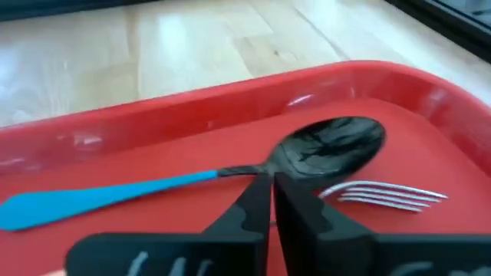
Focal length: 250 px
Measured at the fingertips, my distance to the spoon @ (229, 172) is 4 centimetres.
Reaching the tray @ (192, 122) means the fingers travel 5 centimetres left, 1 centimetre up and 6 centimetres forward.
